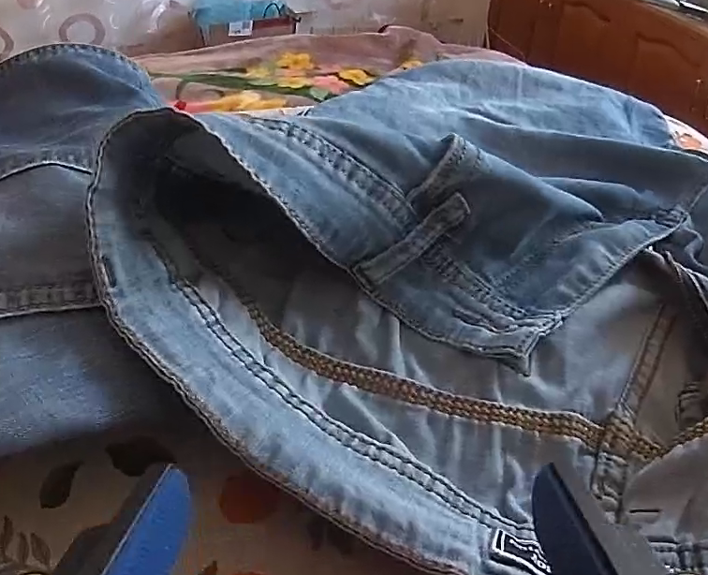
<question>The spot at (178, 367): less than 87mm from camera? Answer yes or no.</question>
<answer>no</answer>
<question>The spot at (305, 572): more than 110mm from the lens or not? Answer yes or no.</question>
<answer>yes</answer>
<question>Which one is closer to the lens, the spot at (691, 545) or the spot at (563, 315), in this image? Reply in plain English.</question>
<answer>the spot at (691, 545)</answer>
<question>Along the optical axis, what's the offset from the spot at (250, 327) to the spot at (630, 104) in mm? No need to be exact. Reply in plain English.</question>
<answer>The spot at (630, 104) is 231mm farther back.</answer>
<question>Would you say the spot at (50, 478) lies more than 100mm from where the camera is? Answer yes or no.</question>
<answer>yes</answer>
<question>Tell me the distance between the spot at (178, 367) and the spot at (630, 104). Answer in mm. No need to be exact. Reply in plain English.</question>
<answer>Roughly 442mm.</answer>
